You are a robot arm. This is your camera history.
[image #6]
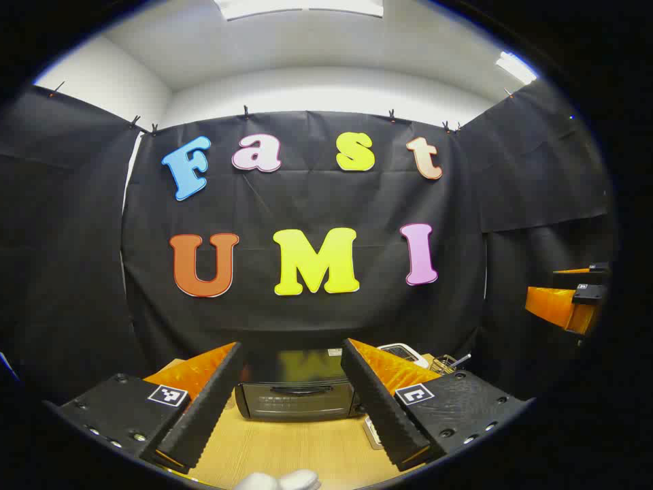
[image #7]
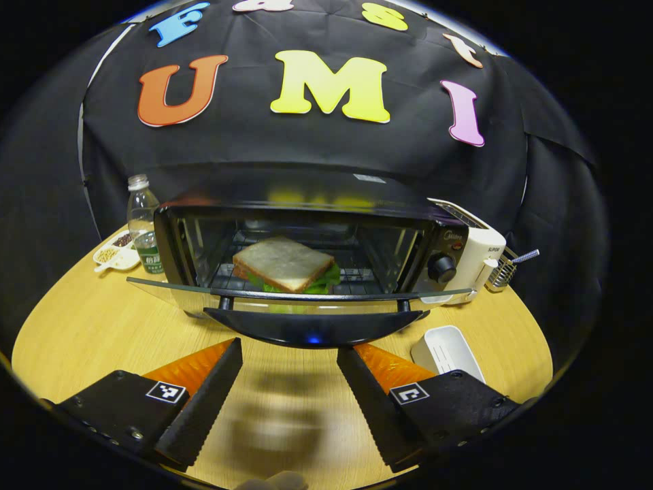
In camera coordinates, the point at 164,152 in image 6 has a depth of 82.0cm.
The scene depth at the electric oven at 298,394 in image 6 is 39.0cm.
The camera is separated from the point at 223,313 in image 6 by 79.4cm.
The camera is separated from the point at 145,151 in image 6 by 78.9cm.
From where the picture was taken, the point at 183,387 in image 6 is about 6.1cm away.
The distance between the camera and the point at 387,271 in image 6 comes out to 92.4cm.
